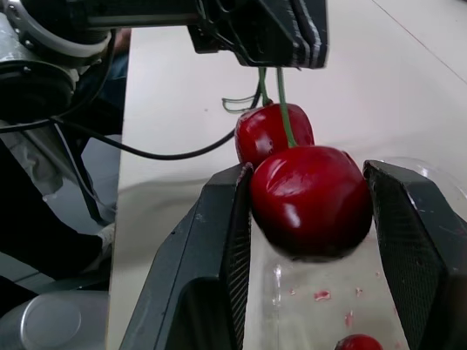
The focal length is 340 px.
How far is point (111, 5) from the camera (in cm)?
13.6
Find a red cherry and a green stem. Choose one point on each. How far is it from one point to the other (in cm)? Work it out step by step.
Red cherry: pixel (310, 194), depth ≈ 7.9 cm
Green stem: pixel (291, 140), depth ≈ 10.1 cm
Difference across the image ≈ 1.3 cm
Depth difference = 10.1 - 7.9 = 2.2 cm
Distance = sqrt(difference across the image^2 + depth difference^2) = sqrt(1.3^2 + 2.2^2) = 2.6 cm
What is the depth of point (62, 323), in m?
0.393
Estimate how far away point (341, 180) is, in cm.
8.2
